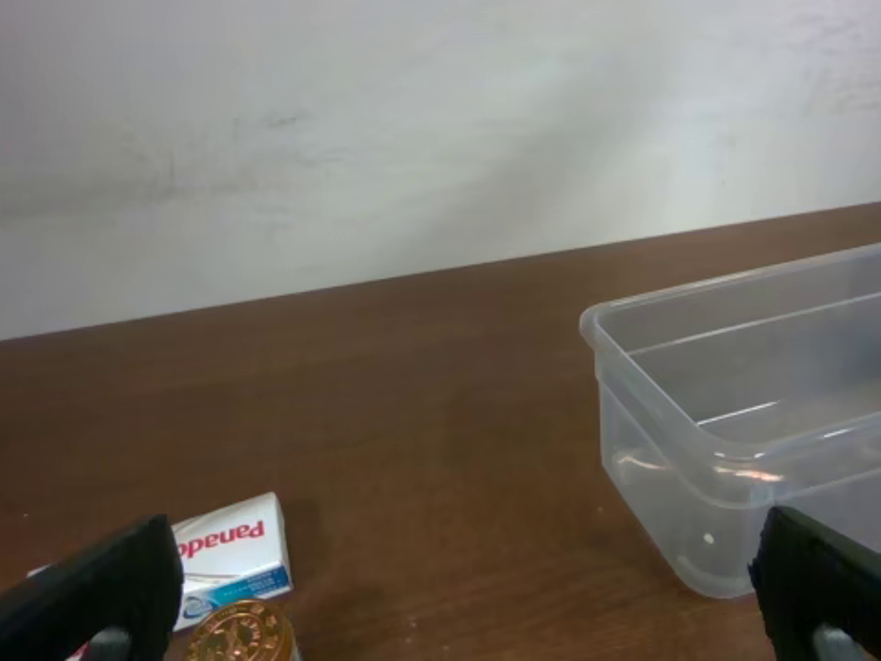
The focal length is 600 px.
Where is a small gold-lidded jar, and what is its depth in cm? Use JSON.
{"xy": [245, 632], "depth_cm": 22.1}
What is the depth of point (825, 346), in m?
0.375
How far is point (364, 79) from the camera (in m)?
0.537
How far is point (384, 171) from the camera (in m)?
0.578
